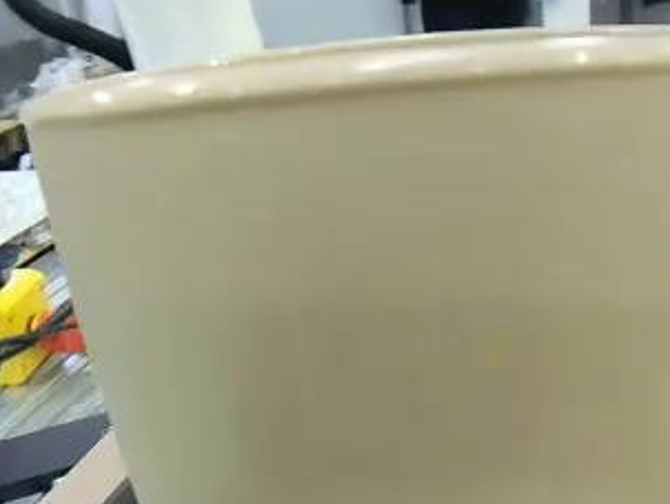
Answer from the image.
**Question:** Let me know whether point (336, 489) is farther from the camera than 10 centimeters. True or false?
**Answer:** false

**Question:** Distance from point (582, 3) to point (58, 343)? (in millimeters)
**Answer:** Just about 3428 millimeters.

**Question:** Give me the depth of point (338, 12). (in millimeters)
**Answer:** I'd estimate 3952 millimeters.

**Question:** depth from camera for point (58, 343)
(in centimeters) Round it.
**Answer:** 68 centimeters or so.

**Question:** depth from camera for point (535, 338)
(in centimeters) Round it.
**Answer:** Its depth is about 6 centimeters.

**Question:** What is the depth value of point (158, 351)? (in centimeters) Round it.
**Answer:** Its depth is about 7 centimeters.

